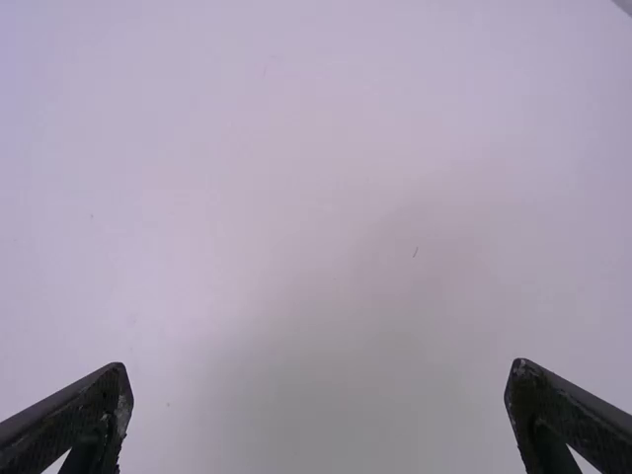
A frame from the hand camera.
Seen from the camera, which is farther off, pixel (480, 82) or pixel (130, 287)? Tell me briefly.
Looks like pixel (480, 82).
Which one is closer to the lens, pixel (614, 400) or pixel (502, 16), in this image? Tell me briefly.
Pixel (614, 400) is closest.
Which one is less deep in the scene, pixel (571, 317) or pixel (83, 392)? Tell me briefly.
Should be pixel (83, 392).
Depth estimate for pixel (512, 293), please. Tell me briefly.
Maybe 19.7 centimeters.
